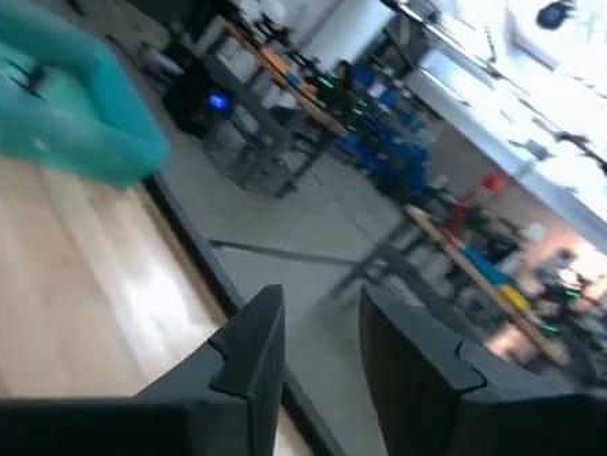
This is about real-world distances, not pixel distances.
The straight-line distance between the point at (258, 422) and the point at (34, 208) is 0.4 meters.
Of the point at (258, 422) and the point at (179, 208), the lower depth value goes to the point at (258, 422).
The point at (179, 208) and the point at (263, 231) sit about 2.5 meters from each other.
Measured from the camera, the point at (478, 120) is 4.7 meters away.
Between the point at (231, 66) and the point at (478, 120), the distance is 2.6 meters.
